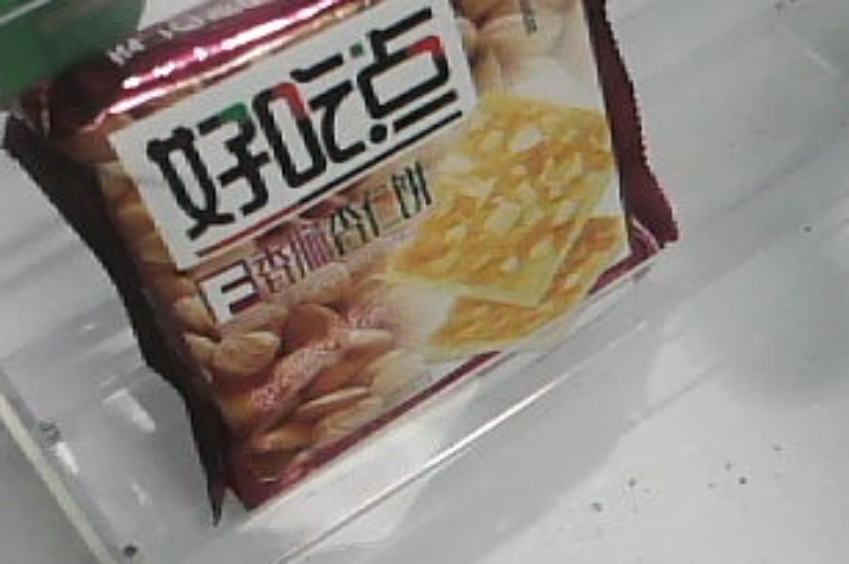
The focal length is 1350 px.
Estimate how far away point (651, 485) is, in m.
0.372
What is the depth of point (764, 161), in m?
0.431
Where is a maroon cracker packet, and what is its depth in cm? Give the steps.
Pixel: (358, 178)
Opposite edges: (129, 306), (613, 37)
Size in pixels = sqrt((613 - 129)**2 + (306 - 37)**2) = 554 px
Real size ~ 13.4 cm
Distance = focal length * real size / size in pixels = 1350 * 13.4 / 554 = 32.7 cm
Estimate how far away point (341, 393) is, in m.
0.338
